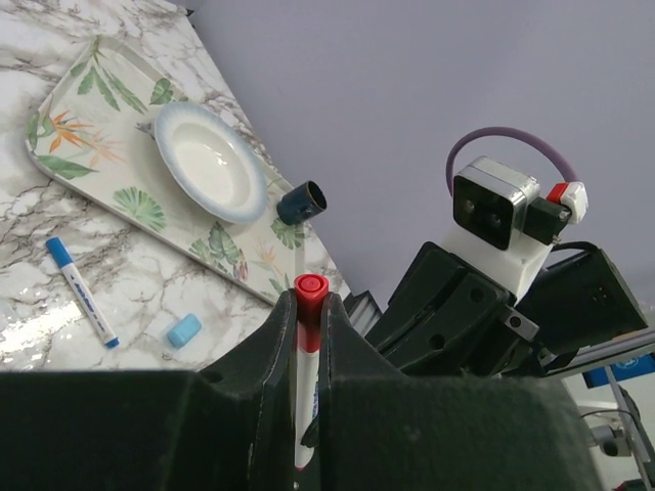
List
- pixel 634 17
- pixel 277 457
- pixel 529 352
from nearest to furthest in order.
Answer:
pixel 277 457, pixel 529 352, pixel 634 17

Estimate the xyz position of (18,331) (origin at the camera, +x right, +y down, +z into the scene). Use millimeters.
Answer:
(-267, 70, 339)

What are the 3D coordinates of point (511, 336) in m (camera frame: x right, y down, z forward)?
(0.099, 0.047, 0.219)

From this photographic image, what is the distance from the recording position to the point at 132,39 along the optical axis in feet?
2.138

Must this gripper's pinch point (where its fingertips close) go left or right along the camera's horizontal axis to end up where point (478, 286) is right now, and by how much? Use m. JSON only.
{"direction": "right", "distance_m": 0.086}

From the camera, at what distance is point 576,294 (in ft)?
0.851

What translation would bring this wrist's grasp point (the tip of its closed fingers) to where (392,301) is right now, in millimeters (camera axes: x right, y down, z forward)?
(42, 11, 84)

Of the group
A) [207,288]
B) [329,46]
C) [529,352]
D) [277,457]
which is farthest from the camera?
[329,46]

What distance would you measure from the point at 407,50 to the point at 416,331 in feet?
2.336

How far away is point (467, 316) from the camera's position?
0.690ft

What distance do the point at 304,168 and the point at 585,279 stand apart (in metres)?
0.712

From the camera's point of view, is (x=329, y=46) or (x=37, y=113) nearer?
(x=37, y=113)

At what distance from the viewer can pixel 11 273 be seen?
0.355 metres

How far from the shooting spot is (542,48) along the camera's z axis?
0.699 meters

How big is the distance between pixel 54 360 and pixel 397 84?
723 mm

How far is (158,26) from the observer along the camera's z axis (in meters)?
0.729

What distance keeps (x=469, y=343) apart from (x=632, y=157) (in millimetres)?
707

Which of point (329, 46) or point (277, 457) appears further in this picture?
point (329, 46)

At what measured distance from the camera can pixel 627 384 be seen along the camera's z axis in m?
2.997

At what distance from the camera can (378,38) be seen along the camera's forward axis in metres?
0.784

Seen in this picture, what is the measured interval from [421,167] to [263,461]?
31.88 inches

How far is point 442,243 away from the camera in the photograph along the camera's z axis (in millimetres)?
246

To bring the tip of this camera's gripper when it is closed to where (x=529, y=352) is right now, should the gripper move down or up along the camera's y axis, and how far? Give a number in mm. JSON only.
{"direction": "down", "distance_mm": 58}

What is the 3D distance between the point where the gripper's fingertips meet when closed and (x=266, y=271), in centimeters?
51.6

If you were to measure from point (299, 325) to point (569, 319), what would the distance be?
0.229 metres

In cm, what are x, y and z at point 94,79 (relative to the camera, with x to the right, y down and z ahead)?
(-31.9, -23.2, 53.7)

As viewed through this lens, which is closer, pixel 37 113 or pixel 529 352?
pixel 529 352
